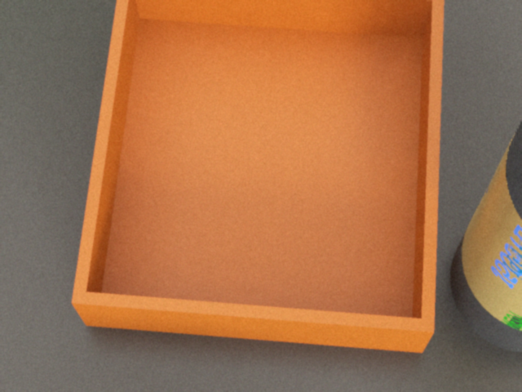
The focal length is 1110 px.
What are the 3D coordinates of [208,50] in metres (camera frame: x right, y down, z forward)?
(-0.030, -0.083, 0.631)

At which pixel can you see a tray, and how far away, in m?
(267, 172), 0.604 m

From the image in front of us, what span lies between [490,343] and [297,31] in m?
0.206

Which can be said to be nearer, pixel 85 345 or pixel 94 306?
pixel 94 306

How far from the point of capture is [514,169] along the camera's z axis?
43.0 cm

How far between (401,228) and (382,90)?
0.082 metres

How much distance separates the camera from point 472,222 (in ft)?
1.721

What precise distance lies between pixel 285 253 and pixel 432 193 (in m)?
0.087

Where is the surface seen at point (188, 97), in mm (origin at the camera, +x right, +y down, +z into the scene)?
(-41, -55, 620)

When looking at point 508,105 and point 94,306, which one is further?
point 508,105

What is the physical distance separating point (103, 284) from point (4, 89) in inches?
5.18

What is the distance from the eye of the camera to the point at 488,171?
0.606 meters

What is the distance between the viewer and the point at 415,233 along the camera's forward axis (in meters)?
0.589

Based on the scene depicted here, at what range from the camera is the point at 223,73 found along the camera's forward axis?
0.625m

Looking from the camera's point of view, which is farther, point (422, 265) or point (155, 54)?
point (155, 54)

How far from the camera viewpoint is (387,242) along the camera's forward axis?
58.9 cm

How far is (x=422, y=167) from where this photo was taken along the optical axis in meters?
0.582

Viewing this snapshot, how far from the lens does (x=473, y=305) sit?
0.550m
